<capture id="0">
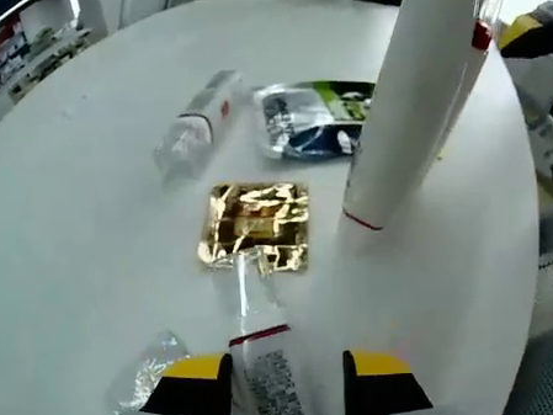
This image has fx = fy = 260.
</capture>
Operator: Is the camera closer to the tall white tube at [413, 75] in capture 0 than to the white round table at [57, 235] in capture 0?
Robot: yep
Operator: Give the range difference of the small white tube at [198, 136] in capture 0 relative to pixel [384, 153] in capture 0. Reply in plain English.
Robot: 10.2 centimeters behind.
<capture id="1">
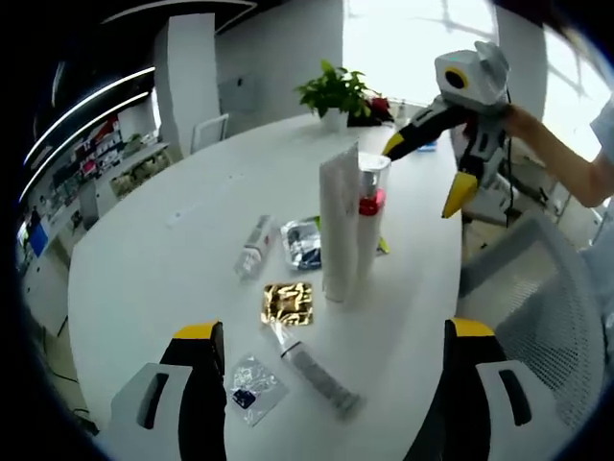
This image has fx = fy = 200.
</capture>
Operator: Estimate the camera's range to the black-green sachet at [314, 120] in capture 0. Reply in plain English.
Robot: Maybe 21.4 centimeters.
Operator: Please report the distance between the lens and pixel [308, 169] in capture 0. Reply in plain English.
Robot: 18.7 centimeters from the camera.
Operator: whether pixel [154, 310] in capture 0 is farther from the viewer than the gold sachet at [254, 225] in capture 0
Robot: nope
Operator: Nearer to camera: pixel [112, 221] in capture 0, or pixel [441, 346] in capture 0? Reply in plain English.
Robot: Pixel [441, 346] in capture 0 is nearer.
